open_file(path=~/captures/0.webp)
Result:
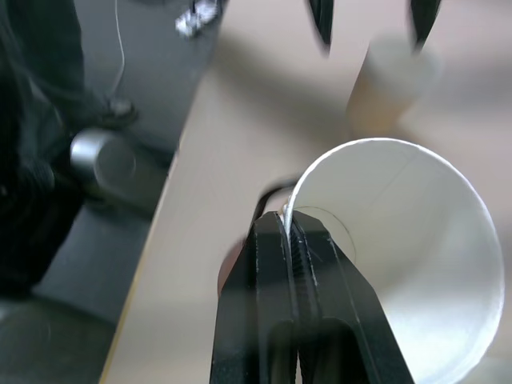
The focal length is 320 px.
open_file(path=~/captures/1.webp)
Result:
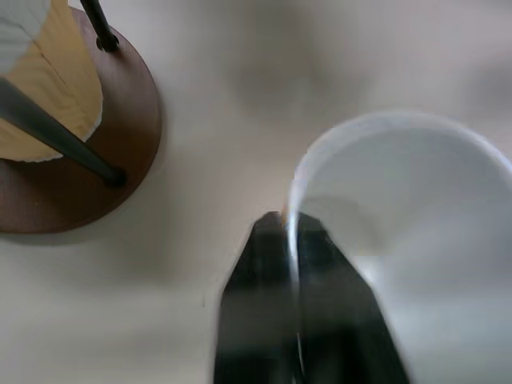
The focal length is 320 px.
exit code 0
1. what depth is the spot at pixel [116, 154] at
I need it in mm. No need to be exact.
159 mm.
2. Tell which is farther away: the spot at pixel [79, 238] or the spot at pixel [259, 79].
The spot at pixel [259, 79].
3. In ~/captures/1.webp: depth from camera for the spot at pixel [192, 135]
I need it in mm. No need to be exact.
169 mm.
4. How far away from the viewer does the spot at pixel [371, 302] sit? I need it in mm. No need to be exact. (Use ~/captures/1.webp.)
63 mm.
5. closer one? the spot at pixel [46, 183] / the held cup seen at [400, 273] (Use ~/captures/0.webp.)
The held cup seen at [400, 273].
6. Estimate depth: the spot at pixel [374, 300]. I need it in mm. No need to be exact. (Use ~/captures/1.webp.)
63 mm.
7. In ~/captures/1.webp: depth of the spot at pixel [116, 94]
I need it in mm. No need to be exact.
164 mm.
